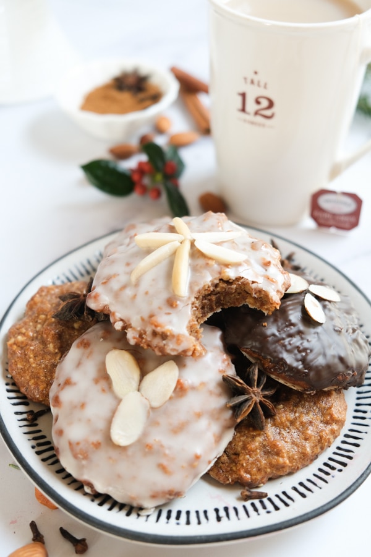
Input: Need the farther of the star anise seen at column 250, row 396 and the small white bowl from the camera.
[1] the star anise
[2] the small white bowl
Output: 2
Input: how big is the tea bag tag lengthwise
[1] 1.6 cm
[2] 2.8 cm
Output: 2
Input: Would a 2 cm slot accommodate the sliced almond seen at column 181, row 269 widthwise?
[1] No
[2] Yes
Output: 2
